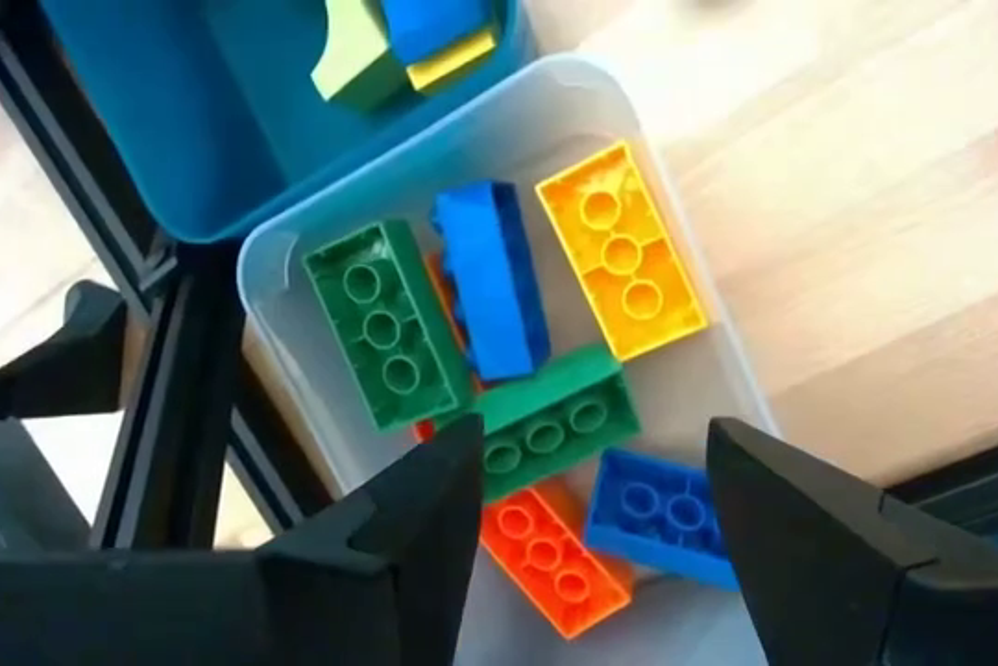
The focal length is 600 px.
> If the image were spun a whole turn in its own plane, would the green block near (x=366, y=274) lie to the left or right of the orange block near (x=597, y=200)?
Left
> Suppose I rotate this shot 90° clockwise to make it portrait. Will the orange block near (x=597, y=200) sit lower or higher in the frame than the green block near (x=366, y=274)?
Lower
